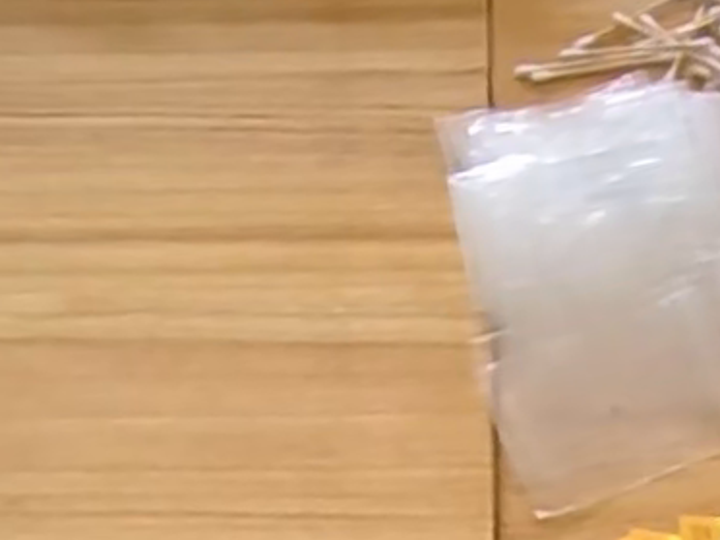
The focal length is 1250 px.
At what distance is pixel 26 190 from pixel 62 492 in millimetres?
148

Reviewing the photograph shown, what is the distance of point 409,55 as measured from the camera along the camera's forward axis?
1.976 feet

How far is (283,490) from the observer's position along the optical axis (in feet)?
1.588

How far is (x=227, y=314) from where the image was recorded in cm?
53.0

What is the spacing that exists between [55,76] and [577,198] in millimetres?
255

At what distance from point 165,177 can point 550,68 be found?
0.186 m

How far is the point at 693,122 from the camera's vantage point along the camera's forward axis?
532 millimetres

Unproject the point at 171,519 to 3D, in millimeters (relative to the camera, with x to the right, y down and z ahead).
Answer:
(-72, 96, 480)

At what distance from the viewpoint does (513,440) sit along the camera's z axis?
0.496 meters

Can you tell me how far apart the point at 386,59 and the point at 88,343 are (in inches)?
7.77

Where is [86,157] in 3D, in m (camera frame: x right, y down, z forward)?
(-0.122, -0.049, 0.578)

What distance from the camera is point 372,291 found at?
0.532 metres

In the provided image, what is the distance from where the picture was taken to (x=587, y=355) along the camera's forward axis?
1.660 ft

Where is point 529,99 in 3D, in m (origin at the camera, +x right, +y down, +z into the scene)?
(0.080, -0.078, 0.587)

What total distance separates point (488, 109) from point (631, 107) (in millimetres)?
65

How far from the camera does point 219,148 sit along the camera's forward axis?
577 mm

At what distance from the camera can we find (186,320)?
0.528m

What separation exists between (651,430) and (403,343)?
0.107m
